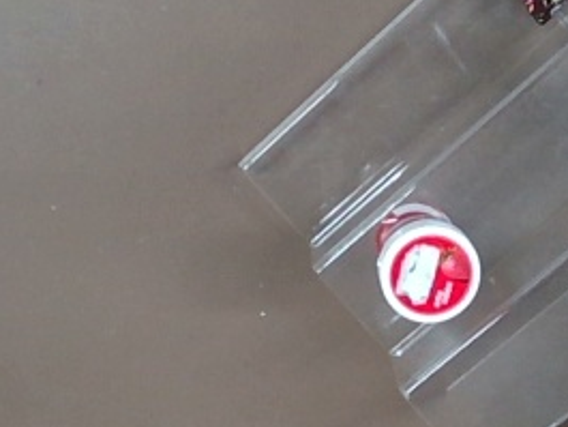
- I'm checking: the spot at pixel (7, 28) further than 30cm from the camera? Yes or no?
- Yes
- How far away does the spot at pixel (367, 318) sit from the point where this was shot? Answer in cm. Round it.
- 60cm
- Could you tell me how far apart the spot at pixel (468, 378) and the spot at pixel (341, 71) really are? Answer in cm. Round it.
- 23cm
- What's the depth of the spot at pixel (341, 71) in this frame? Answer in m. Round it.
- 0.59m
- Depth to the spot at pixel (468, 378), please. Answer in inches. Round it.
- 23in
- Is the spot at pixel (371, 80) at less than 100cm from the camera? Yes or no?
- Yes
